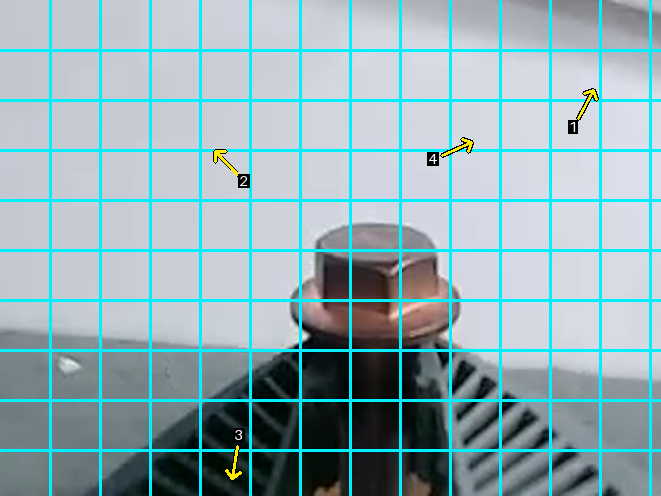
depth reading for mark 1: 0.535 m
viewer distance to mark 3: 0.105 m
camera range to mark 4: 0.530 m
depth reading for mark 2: 0.495 m
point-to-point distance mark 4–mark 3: 0.442 m
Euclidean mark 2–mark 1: 0.214 m
